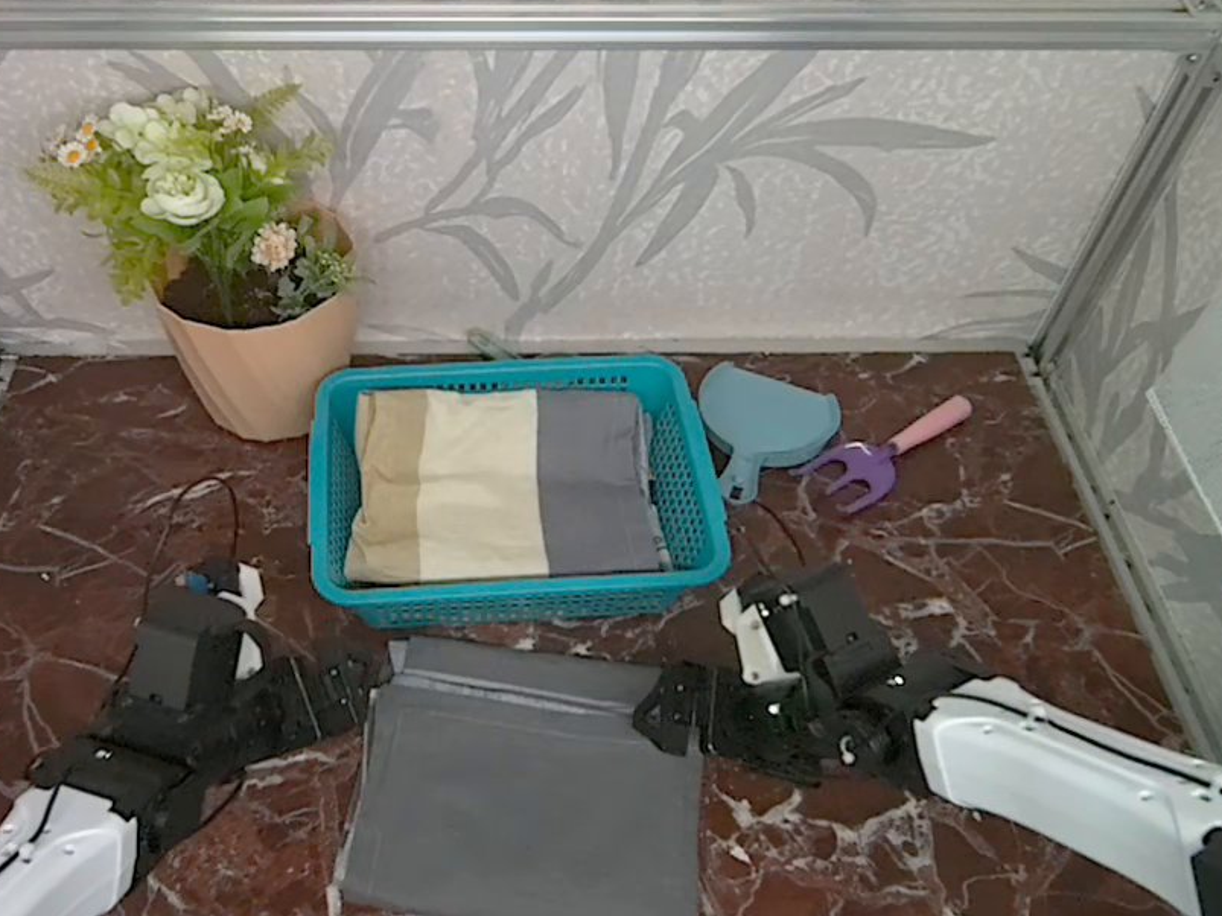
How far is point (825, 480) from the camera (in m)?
1.13
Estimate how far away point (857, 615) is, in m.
0.72
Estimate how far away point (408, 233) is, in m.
1.17
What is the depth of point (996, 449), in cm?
114.9
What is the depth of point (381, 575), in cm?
97.4
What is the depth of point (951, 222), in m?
1.17
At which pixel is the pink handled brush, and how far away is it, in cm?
(953, 411), 116.6 cm
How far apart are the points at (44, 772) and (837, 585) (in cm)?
49.0
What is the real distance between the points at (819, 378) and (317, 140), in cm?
58.5
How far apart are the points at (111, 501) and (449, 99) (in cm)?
50.9
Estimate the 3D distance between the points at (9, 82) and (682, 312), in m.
0.72
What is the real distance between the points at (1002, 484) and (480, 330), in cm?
56.5
